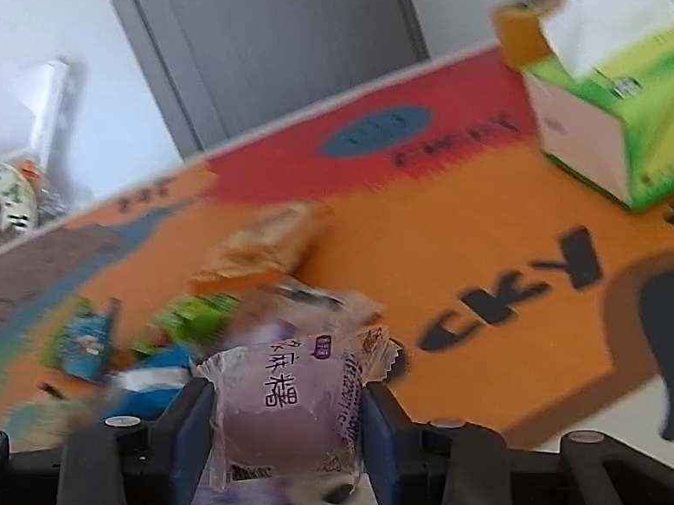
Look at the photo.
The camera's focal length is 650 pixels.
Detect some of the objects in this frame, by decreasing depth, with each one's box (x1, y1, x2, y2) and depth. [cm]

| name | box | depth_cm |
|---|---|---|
| orange snack packet | [191, 201, 329, 294] | 32.9 |
| green snack packet | [132, 294, 238, 360] | 31.2 |

